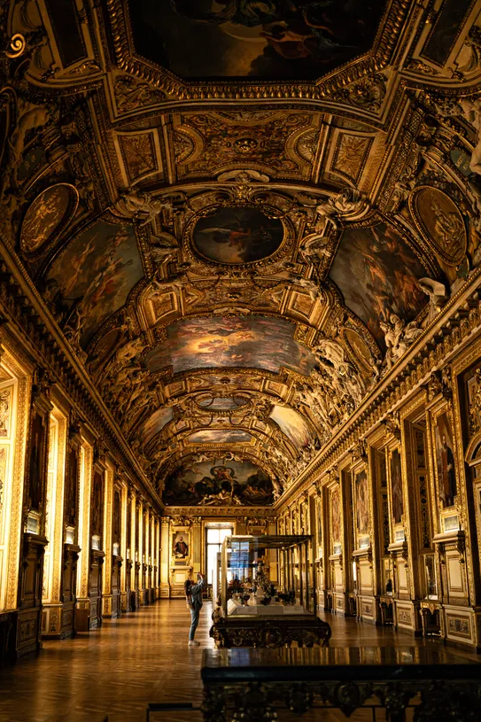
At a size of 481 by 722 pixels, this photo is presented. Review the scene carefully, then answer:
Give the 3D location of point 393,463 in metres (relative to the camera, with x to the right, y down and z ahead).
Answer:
(4.32, 2.90, 20.28)

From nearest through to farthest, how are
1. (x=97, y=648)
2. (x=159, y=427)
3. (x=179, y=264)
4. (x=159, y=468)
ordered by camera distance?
(x=97, y=648) < (x=179, y=264) < (x=159, y=427) < (x=159, y=468)

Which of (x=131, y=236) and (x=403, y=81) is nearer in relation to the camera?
(x=403, y=81)

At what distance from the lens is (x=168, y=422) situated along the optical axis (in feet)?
120

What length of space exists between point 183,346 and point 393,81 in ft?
51.3

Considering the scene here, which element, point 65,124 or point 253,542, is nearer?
point 65,124

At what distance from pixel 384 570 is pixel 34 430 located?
1164cm

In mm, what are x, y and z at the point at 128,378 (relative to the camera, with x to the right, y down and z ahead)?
(-3940, 621, 25127)

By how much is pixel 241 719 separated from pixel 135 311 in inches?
653

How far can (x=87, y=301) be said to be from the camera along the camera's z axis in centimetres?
1759

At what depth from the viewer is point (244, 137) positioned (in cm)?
1378

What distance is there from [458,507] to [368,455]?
7.94 meters

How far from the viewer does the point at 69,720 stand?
23.2 feet

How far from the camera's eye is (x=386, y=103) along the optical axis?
40.1 ft

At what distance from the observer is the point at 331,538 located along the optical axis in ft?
98.2

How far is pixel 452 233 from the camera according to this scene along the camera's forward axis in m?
14.0

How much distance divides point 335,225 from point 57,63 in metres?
7.66

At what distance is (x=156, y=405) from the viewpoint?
104 ft

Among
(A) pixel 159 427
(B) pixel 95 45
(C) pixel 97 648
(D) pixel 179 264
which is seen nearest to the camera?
(B) pixel 95 45

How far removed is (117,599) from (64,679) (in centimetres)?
1873

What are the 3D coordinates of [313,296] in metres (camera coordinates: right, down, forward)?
(2.06, -1.83, 20.42)

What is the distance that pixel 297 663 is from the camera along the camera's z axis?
4.68m
